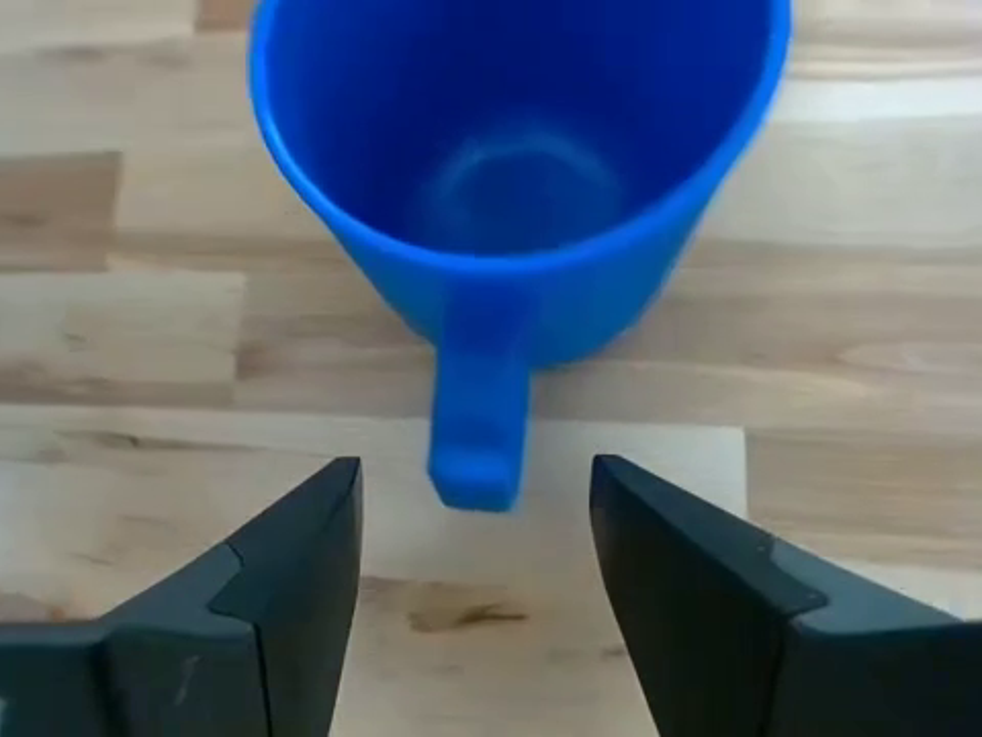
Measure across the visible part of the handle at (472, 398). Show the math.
Actual size ~ 1.8 cm
Edge pixels: (434, 395), (527, 403)
Size in the image = sqrt((527 - 434)**2 + (403 - 395)**2) = 93 px
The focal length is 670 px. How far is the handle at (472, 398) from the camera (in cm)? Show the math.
Distance from the camera = focal length * actual size / size in the image = 670 * 1.8 / 93 = 13.0 cm
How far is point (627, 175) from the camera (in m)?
0.18
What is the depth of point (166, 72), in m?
0.23
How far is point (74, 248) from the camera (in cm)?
22.2
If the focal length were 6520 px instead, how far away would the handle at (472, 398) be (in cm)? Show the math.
Distance from the camera = focal length * actual size / size in the image = 6520 * 1.8 / 93 = 126.2 cm
